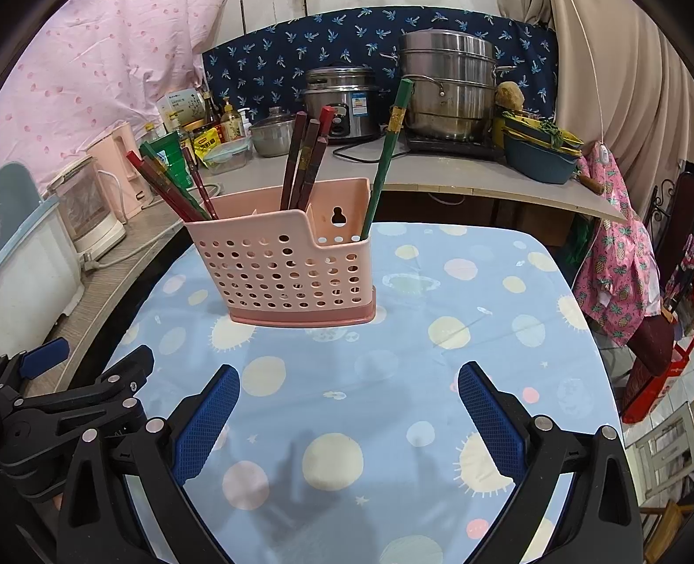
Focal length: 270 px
From the camera's viewpoint, is pixel (285, 446) closer in than pixel (490, 357)? yes
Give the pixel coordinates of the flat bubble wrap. I can't find the flat bubble wrap in this picture.
Now determine: pixel (335, 97) or the steel steamer pot, which is farther from the camera? Reply in plain English. Looks like pixel (335, 97).
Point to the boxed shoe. I can't see the boxed shoe here.
